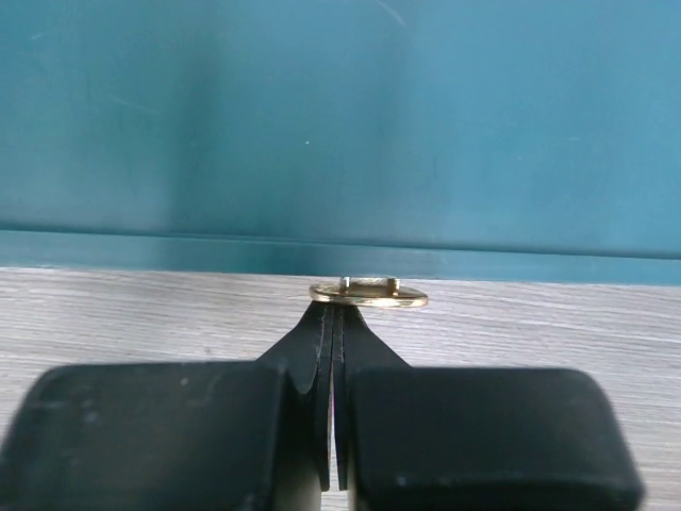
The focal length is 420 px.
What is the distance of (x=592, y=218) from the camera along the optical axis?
0.11 metres

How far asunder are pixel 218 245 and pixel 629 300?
0.32 meters

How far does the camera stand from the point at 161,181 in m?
0.09

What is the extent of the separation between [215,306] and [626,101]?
220mm

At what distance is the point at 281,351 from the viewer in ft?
0.30

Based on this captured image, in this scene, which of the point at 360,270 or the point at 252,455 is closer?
the point at 252,455

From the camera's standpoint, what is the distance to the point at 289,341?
0.324ft

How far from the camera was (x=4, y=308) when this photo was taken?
0.23m

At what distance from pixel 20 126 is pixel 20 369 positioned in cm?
20.8

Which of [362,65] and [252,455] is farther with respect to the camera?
[362,65]

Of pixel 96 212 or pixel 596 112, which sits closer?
pixel 96 212

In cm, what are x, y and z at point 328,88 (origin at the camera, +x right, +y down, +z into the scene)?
(-0.3, -3.9, 9.7)

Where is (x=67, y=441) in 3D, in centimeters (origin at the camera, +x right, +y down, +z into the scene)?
(-2.0, 1.4, 3.1)

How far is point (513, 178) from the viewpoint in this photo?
10.8cm

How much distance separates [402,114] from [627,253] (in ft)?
0.25

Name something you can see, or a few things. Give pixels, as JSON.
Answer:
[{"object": "thin gold ring", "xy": [368, 294]}]

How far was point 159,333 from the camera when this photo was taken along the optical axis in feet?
0.81

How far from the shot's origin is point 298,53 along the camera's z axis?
0.313 ft
